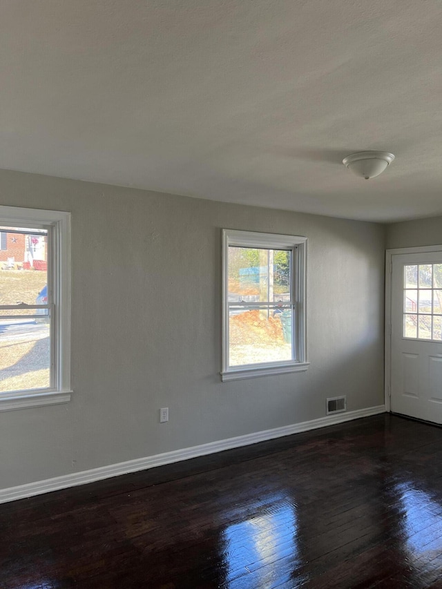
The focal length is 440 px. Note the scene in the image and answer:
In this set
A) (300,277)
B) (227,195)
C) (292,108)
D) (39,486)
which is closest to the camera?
(292,108)

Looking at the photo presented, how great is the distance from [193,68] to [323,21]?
0.52 m

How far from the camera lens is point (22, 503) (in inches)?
121

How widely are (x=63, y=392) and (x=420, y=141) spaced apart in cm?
295

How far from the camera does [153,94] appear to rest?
75.5 inches

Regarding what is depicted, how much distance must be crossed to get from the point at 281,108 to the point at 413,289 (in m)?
3.85

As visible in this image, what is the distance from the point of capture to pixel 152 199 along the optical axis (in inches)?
148

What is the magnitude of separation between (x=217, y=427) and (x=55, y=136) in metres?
2.86

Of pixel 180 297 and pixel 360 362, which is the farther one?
pixel 360 362

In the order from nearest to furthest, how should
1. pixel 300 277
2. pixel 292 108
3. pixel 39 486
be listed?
pixel 292 108, pixel 39 486, pixel 300 277

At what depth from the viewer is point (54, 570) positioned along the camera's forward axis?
2.33m

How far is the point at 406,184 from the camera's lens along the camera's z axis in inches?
138

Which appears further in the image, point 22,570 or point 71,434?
point 71,434

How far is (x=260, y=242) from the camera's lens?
175 inches

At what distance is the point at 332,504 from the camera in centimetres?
307

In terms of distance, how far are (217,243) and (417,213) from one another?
232 cm

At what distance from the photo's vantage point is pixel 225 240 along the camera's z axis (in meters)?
4.15

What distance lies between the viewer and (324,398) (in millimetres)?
4945

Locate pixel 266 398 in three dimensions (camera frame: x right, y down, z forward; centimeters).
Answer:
(46, 106, 446)

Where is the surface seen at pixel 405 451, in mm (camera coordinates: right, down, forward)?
(1711, 1464, 4090)

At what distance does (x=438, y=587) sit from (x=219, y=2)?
8.86ft

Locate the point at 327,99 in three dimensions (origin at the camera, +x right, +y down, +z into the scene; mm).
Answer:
(475, -873, 1971)

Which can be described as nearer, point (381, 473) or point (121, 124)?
point (121, 124)
